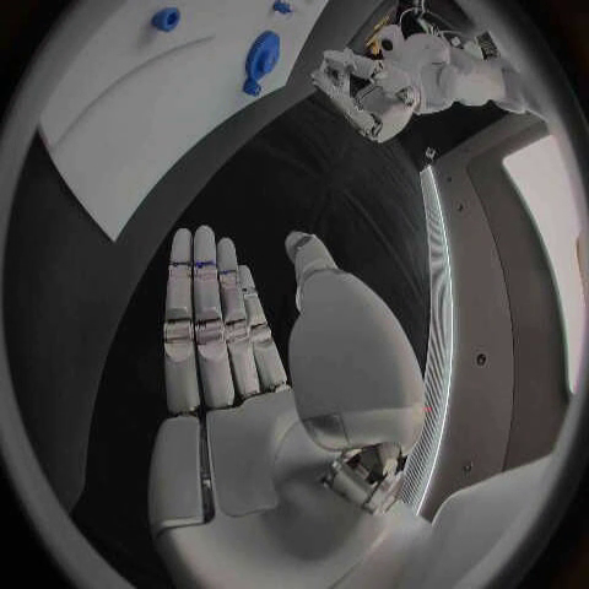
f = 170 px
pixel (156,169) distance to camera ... 12cm
